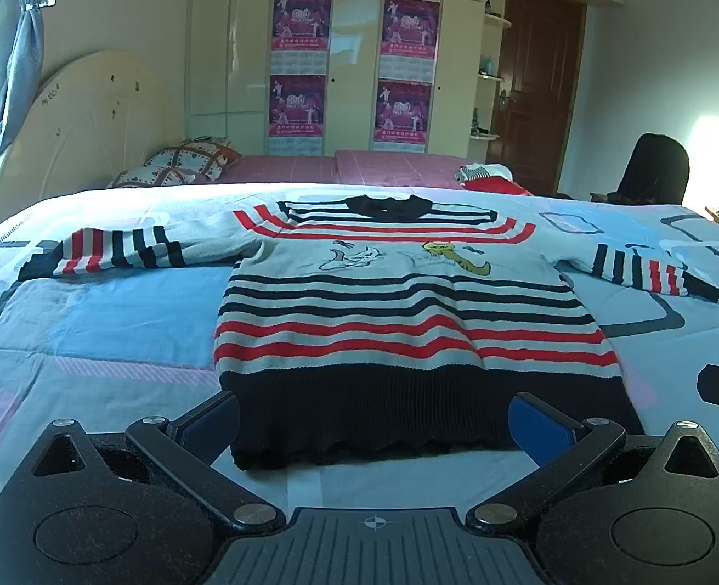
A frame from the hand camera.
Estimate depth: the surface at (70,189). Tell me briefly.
The depth of the surface at (70,189) is 4.0 feet.
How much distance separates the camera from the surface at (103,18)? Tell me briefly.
The camera is separated from the surface at (103,18) by 4.1 feet.
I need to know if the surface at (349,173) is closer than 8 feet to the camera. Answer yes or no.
yes
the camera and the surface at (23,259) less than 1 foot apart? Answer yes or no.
no
